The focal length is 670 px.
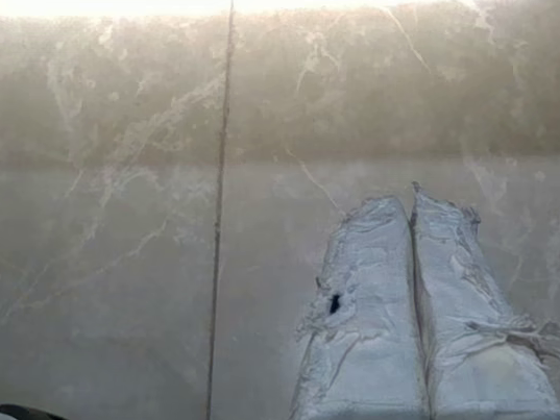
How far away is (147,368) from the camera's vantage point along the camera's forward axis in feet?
2.086

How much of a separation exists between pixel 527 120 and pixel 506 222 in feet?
0.372

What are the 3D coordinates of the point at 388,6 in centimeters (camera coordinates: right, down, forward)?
(11.9, -21.9, 73.4)

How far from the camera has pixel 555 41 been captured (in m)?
0.696

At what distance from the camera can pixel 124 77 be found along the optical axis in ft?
2.453

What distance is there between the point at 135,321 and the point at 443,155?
0.343 meters

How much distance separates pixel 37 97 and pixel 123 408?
34.8 centimetres

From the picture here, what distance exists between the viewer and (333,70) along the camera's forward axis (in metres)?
0.716

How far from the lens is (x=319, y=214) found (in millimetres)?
663

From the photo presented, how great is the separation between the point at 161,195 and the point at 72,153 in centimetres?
10.8

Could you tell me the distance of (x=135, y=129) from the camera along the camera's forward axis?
28.51 inches

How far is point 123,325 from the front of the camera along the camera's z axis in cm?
65.3

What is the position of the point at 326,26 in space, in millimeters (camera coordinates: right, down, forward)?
(53, -196, 735)

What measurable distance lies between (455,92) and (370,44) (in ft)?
0.344

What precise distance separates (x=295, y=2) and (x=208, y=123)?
0.168 meters

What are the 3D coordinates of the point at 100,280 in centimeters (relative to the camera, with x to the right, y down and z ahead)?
(-17.3, 7.0, 67.2)

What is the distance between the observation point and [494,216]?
0.639 meters

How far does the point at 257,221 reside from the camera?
670mm
